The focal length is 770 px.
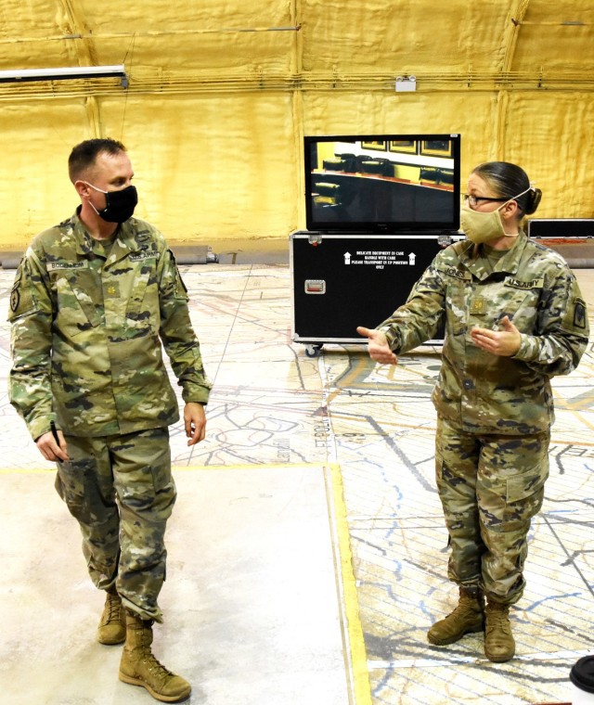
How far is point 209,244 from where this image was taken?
13.5 meters

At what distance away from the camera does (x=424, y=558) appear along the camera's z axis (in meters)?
3.68

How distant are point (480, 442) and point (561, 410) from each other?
120 inches

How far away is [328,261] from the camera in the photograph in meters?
6.89

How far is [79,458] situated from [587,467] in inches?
126

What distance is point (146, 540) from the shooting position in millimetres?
2779

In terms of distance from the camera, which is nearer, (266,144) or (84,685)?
(84,685)

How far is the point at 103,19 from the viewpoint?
12.1 meters

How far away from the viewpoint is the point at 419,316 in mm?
2984

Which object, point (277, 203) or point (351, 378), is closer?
point (351, 378)

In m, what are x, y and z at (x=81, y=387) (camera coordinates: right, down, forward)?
(-0.77, 0.12, 2.75)

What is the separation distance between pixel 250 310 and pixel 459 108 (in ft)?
20.0

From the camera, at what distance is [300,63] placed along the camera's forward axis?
12539 millimetres

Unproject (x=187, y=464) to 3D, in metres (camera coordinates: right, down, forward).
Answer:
(-0.68, 0.70, 4.84)

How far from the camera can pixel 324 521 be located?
3969 mm

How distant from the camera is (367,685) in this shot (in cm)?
279

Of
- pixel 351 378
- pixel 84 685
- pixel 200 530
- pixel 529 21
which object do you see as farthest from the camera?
pixel 529 21

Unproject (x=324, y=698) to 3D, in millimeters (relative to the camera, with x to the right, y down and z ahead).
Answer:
(97, 1221, 2725)

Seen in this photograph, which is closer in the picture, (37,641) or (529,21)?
(37,641)

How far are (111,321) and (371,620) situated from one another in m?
1.64

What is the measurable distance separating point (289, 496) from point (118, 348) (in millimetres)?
1811

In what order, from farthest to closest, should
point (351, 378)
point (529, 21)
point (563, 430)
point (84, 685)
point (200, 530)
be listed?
point (529, 21) > point (351, 378) > point (563, 430) > point (200, 530) > point (84, 685)

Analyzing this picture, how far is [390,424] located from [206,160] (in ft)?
29.0
